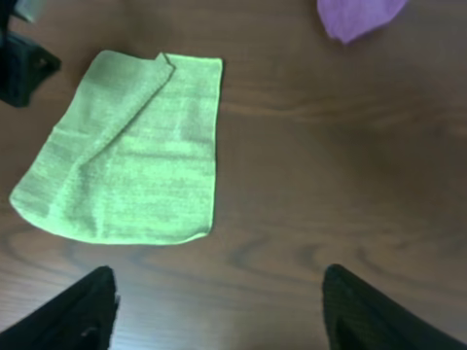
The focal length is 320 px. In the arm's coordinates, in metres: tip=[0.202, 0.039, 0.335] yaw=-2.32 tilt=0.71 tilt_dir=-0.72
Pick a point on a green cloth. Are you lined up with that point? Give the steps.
Green cloth: pixel (115, 188)
Spot straight below the gripper: (224, 270)
Offset right in the image ≈ -0.156 m
Offset up in the image ≈ 0.113 m
Image right, in the arm's axes = (cos(yaw), sin(yaw)) = (cos(-2.32), sin(-2.32)) = (-0.681, -0.732)
Image up, in the arm's axes = (-sin(yaw), cos(yaw)) = (0.732, -0.681)
Move = offset right * image right + offset up * image up = -0.156 * (-0.681, -0.732) + 0.113 * (0.732, -0.681) = (0.189, 0.037) m
New position = tip + move = (0.202, 0.039) + (0.189, 0.037) = (0.391, 0.076) m
Distance to move = sqrt(0.189^2 + 0.037^2) = 0.193 m
Lined up (within 0.02 m)? 0.193 >= 0.02, so no
